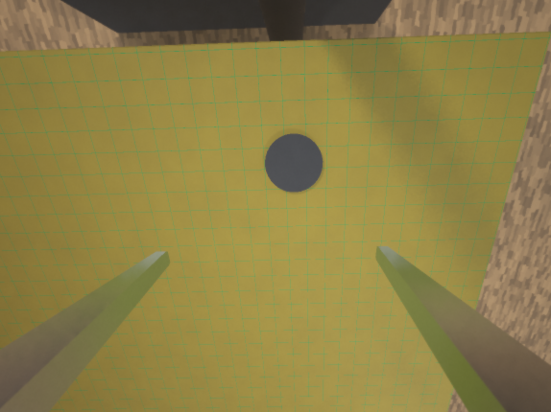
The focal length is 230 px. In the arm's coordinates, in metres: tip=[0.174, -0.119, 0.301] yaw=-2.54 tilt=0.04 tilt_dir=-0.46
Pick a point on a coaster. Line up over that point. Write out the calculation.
Coaster: pixel (294, 163)
Where the gripper would land: (288, 172)
Gap right in the picture ≈ 0.010 m
Gap up in the picture ≈ 0.014 m
Picture right, in the arm's axes = (cos(yaw), sin(yaw)) = (cos(-2.54), sin(-2.54)) = (-0.824, -0.566)
Picture up, in the arm's axes = (-sin(yaw), cos(yaw)) = (0.566, -0.824)
Move = gap right × picture right + gap up × picture up = 0.010 × (-0.824, -0.566) + 0.014 × (0.566, -0.824) = (0.000, -0.017) m
Target = tip + move = (0.174, -0.119) + (0.000, -0.017) = (0.174, -0.136) m
Distance to move = √(0.000² + (-0.017)²) = 0.017 m
Lined up before the move (within 0.02 m)? 0.017 < 0.02, so yes
